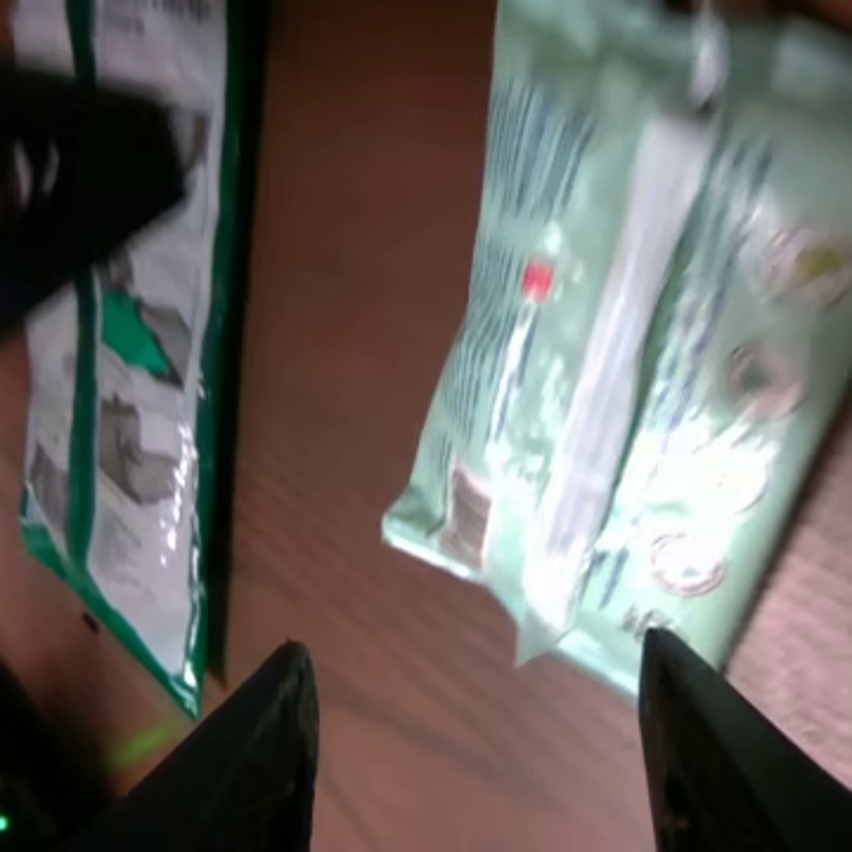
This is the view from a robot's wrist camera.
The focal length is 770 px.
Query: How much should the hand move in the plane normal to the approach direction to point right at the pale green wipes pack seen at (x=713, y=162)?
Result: 3.8 cm right, 5.9 cm up
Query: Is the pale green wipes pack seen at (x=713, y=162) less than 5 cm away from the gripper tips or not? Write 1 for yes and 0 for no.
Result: 0
